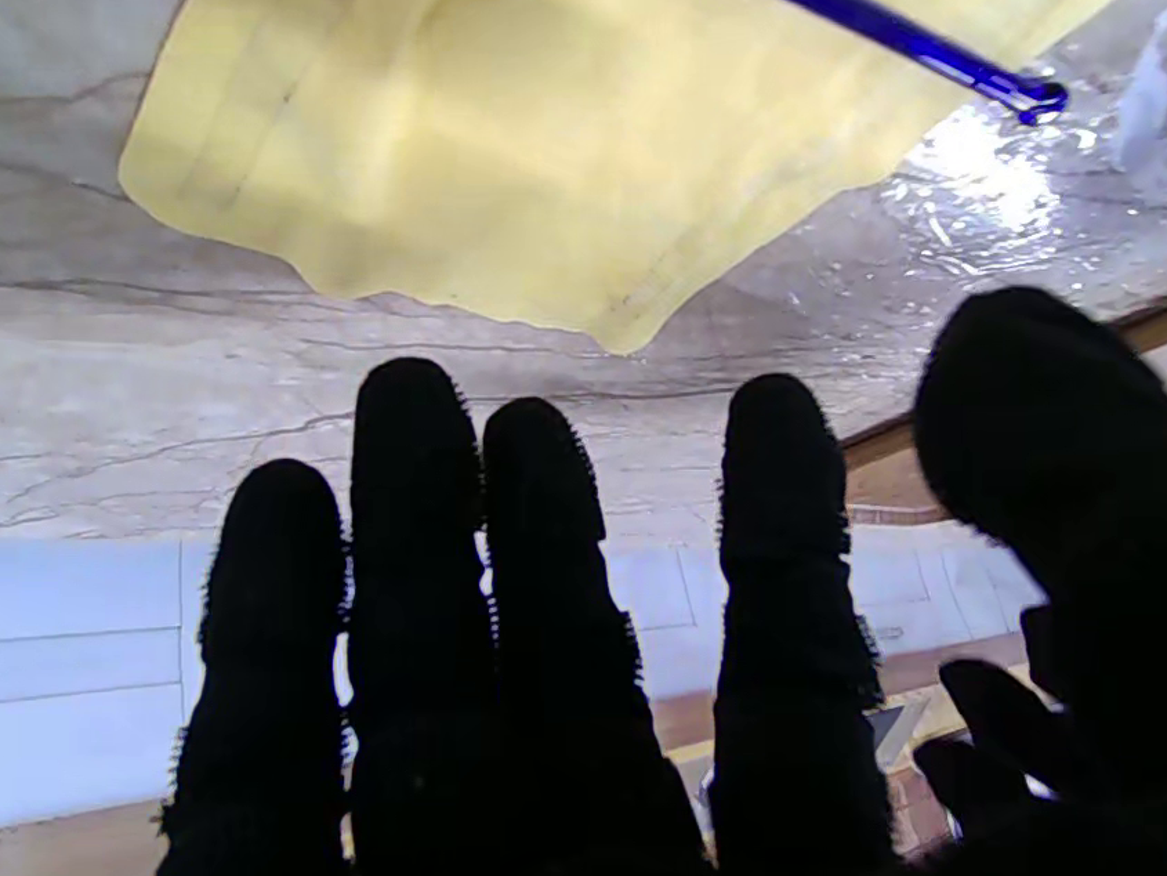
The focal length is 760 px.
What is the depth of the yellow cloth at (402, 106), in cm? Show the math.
Actual size: about 14.3 cm
Edges: (159, 58), (834, 192)
Size in pixels = sqrt((834 - 159)^2 + (192 - 58)^2) = 688 px
Distance from the camera = focal length * actual size / size in pixels = 760 * 14.3 / 688 = 15.8 cm
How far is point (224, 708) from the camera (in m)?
0.10
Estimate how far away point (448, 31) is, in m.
0.13
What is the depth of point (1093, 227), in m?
0.22
